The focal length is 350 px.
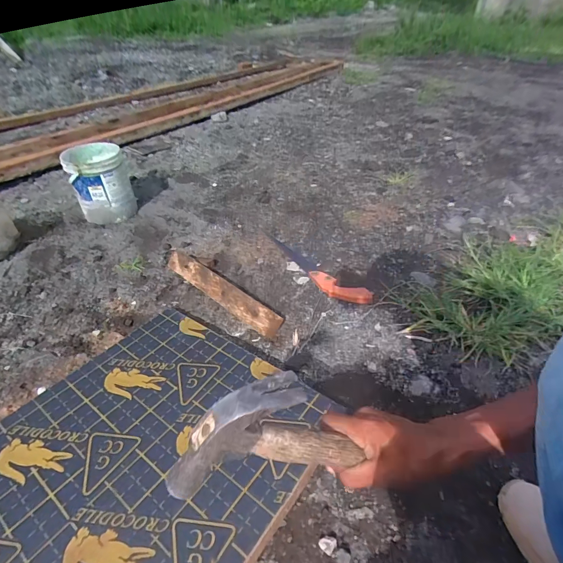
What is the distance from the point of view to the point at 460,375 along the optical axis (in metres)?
0.68

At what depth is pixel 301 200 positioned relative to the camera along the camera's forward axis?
1.29 metres

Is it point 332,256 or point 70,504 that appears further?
point 332,256

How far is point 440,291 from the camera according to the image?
2.797 ft

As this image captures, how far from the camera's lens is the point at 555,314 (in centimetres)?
82.4

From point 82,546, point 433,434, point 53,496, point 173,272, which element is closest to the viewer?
point 433,434

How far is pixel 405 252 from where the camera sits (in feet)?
3.37

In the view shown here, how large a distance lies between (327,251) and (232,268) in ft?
0.91

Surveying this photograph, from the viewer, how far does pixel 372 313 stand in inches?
31.65

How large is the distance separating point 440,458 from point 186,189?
4.126ft

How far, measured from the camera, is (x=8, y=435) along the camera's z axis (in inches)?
21.53

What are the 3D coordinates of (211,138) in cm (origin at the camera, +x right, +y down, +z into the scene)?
(-37.7, -77.6, 188.3)

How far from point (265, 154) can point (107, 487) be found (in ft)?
5.03

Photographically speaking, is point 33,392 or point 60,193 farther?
point 60,193

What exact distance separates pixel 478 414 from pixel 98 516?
484mm

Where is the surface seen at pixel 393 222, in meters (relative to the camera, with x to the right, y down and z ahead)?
(0.382, -0.202, 1.187)

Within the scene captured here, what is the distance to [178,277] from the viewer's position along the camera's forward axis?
918 millimetres

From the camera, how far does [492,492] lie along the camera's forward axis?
506 mm

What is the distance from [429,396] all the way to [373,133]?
1.81m

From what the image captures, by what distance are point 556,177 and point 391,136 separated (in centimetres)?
85.5

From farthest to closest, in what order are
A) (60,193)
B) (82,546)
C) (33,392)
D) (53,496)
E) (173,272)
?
(60,193) → (173,272) → (33,392) → (53,496) → (82,546)

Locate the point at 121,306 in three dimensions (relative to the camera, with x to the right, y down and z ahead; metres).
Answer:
(-0.386, 0.061, 0.839)

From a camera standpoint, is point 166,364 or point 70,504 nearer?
point 70,504
